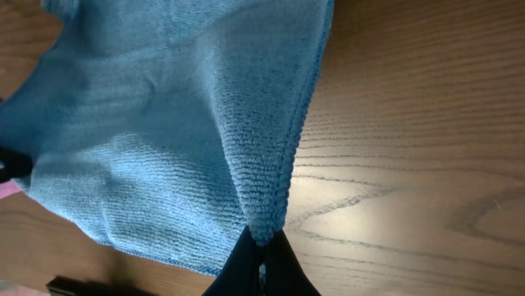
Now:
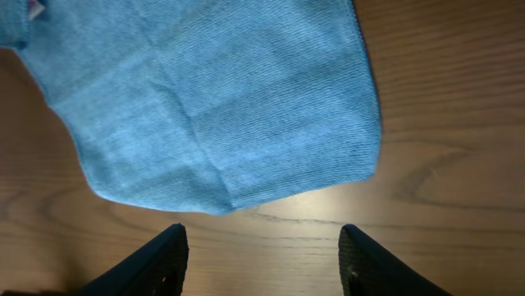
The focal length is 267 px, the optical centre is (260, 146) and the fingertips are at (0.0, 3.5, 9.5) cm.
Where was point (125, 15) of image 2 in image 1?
[160, 15]
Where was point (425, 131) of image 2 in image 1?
[489, 161]
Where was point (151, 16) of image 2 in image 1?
[180, 22]
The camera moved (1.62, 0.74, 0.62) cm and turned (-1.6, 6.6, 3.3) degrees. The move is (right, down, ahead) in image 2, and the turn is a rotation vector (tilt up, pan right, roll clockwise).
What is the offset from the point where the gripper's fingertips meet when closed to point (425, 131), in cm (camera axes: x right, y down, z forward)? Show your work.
Same point in image 1: (489, 161)
Lens distortion: small, but the parallax is too slight for a reliable depth
Depth by eye ~ 19.4 cm
Right of the camera = (x - centre x) * depth / focal length = (425 - 260) * 19.4 / 267 = 12.0 cm
Down from the camera = (y - centre y) * depth / focal length = (131 - 146) * 19.4 / 267 = -1.1 cm
Offset = (right, down, depth) - fingertips = (12.0, -1.1, 19.4) - (0.0, 3.5, 9.5) = (12.0, -4.6, 9.9) cm
Between the fingers? no
